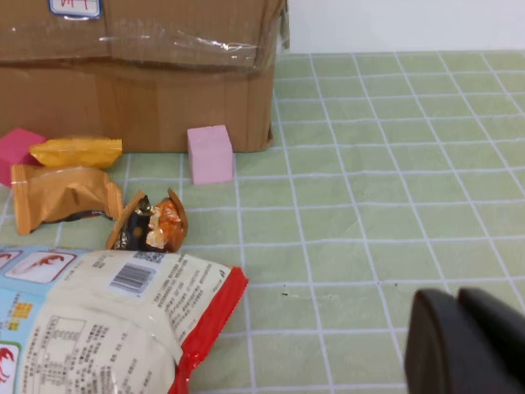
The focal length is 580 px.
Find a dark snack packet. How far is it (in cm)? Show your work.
Pixel: (149, 228)
Edge pixels: (119, 218), (186, 221)
Apparent span = √((186 − 119)² + (221 − 218)²) = 67 px
Physical span ≈ 5.4 cm
Depth = focal length × physical span / apparent span = 580 × 5.4 / 67 = 46.7 cm
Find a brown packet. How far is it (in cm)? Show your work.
Pixel: (48, 195)
Edge pixels: (13, 200), (119, 188)
Apparent span = √((119 − 13)² + (200 − 188)²) = 107 px
Physical span ≈ 8.4 cm
Depth = focal length × physical span / apparent span = 580 × 8.4 / 107 = 45.5 cm
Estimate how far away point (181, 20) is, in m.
0.456
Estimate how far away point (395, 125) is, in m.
0.597
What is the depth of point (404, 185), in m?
0.528
